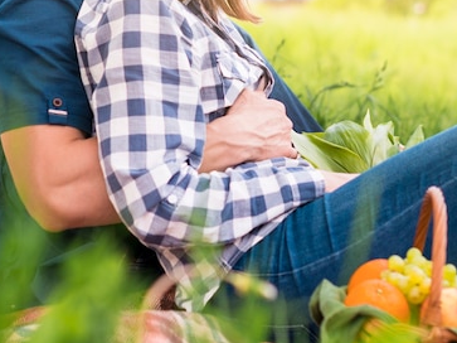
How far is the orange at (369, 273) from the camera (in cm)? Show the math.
Edge pixels: (347, 282), (388, 263)
Real size ~ 8.0 cm
Size in the image = sqrt((388 - 347)**2 + (282 - 263)**2) = 45 px
Focal length ~ 1050 px
Distance from the camera = focal length * real size / size in the image = 1050 * 8.0 / 45 = 186.7 cm
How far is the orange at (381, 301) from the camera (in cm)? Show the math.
Edge pixels: (346, 293), (410, 311)
Real size ~ 11.1 cm
Size in the image = sqrt((410 - 346)**2 + (311 - 293)**2) = 66 px
Distance from the camera = focal length * real size / size in the image = 1050 * 11.1 / 66 = 176.6 cm
